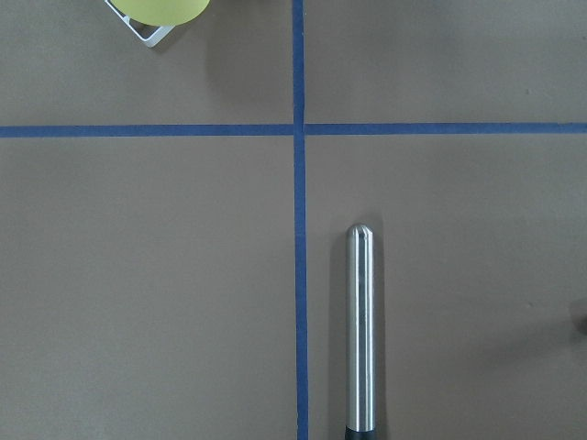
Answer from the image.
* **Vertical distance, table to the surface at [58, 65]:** 0 centimeters
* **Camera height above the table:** 38 centimeters
